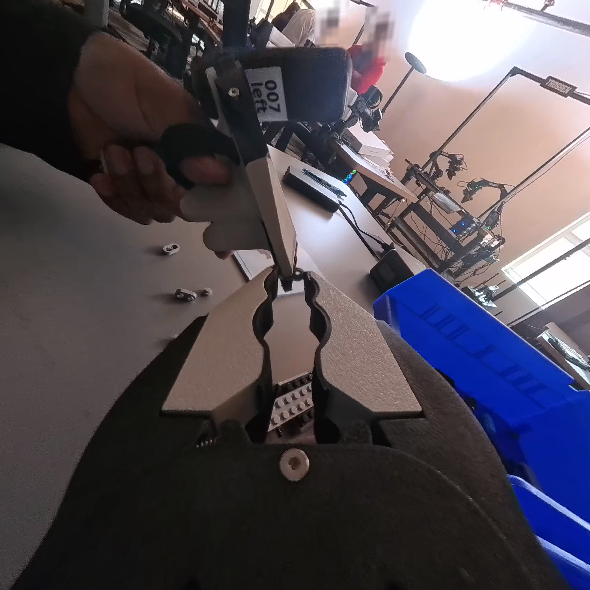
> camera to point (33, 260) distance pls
Around 0.16 m
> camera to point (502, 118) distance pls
Around 3.01 m
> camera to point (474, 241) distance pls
Around 2.47 m
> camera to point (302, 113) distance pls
Around 0.21 m
